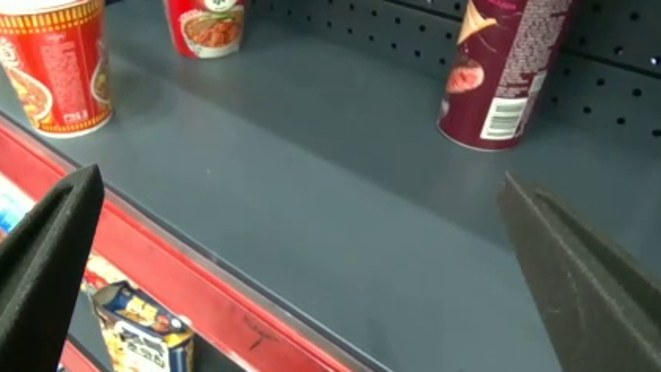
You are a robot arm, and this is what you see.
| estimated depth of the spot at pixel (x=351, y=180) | 411mm |
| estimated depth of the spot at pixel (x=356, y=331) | 310mm |
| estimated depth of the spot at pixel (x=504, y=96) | 431mm |
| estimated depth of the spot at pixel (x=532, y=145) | 464mm |
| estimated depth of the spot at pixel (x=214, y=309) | 340mm |
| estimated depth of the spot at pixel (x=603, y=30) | 474mm |
